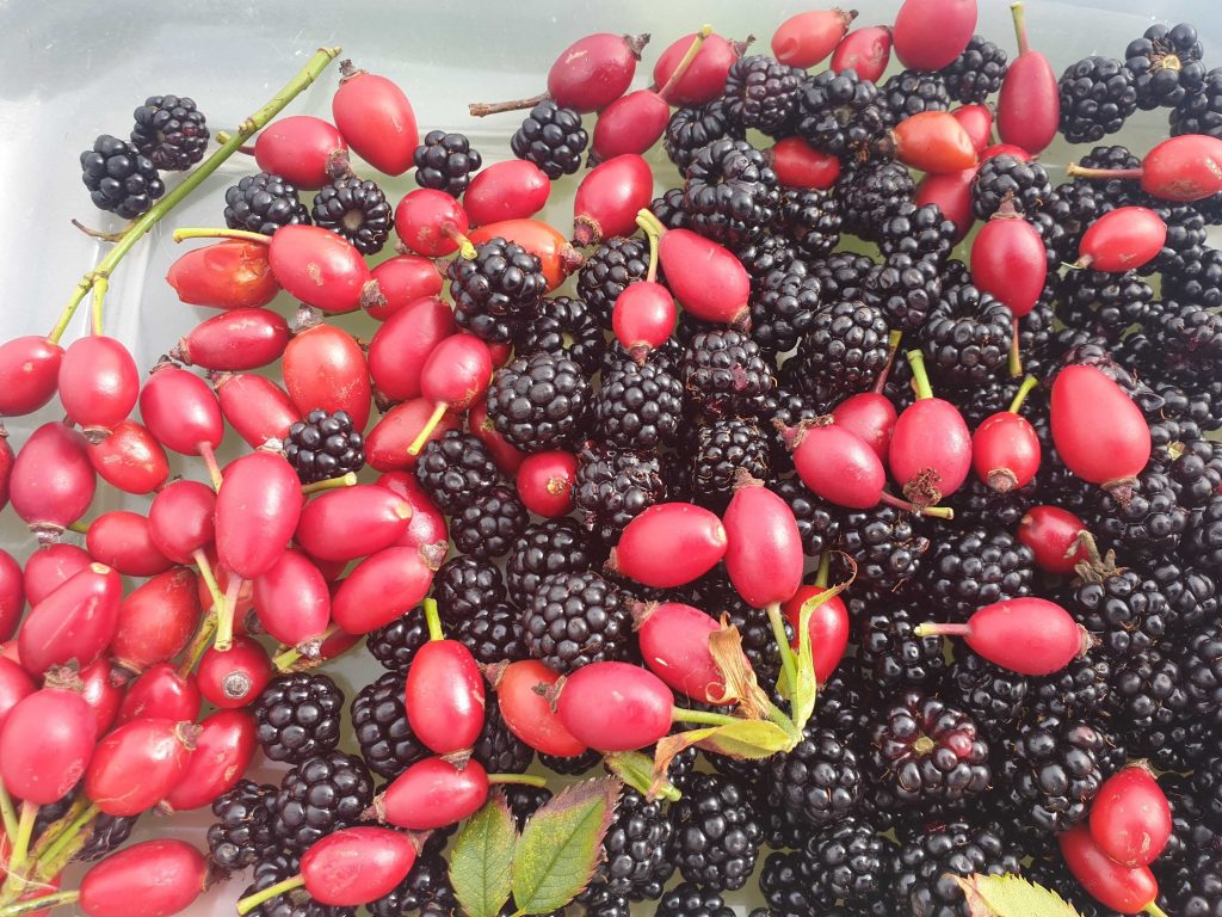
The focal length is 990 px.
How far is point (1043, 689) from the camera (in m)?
0.16
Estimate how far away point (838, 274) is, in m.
0.18
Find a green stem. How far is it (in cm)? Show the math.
Pixel: (193, 183)
Opposite edges: (47, 337), (338, 48)
Size in pixels = sqrt((338 - 47)^2 + (337 - 48)^2) = 410 px
True size: about 7.7 cm
Depth = focal length * true size / size in pixels = 990 * 7.7 / 410 = 18.6 cm
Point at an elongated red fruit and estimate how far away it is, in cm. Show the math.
Pixel: (1019, 634)
Opposite edges: (919, 626), (1088, 642)
Size in pixels = sqrt((1088 - 919)^2 + (642 - 626)^2) = 170 px
True size: about 2.6 cm
Depth = focal length * true size / size in pixels = 990 * 2.6 / 170 = 15.1 cm
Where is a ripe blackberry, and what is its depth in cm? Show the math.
Pixel: (715, 832)
Opposite edges: (710, 774), (720, 890)
Size in pixels = sqrt((720 - 710)^2 + (890 - 774)^2) = 116 px
True size: about 1.9 cm
Depth = focal length * true size / size in pixels = 990 * 1.9 / 116 = 16.2 cm
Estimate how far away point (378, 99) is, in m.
0.18
